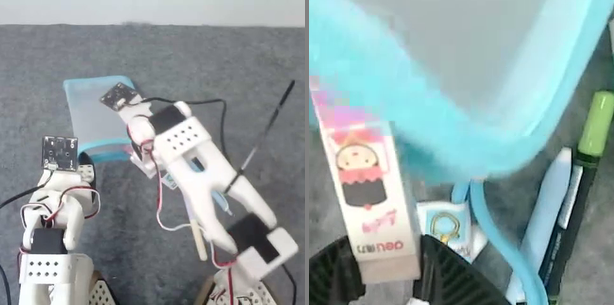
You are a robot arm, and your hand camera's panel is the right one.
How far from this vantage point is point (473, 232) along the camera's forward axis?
19.2 cm

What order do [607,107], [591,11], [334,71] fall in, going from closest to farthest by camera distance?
[334,71] → [591,11] → [607,107]

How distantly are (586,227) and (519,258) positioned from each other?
3.6 cm

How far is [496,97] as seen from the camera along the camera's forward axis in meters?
0.183

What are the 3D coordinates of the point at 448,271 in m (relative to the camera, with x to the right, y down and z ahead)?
(-0.003, 0.032, 0.112)

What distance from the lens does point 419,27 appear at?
0.174 meters

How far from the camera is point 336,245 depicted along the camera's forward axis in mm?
117

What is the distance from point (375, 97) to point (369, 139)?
0.035ft

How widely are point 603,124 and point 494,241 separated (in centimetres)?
6.7

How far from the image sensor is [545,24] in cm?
18.0

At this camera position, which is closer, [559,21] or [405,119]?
[405,119]

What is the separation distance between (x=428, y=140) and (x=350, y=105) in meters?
0.023

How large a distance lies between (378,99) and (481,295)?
54 millimetres

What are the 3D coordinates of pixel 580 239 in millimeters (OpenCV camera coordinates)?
(56, 42, 207)

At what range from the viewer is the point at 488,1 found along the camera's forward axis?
6.92 inches

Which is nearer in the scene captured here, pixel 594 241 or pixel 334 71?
pixel 334 71

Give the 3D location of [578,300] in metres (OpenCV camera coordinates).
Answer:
(0.059, 0.075, 0.217)

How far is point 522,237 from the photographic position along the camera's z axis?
20.3cm

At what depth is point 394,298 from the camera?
0.668 feet

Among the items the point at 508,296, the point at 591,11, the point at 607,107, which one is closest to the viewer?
the point at 591,11

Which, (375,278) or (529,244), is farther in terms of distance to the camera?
(529,244)

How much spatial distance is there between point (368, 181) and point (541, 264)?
0.123m

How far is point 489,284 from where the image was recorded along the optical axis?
106mm
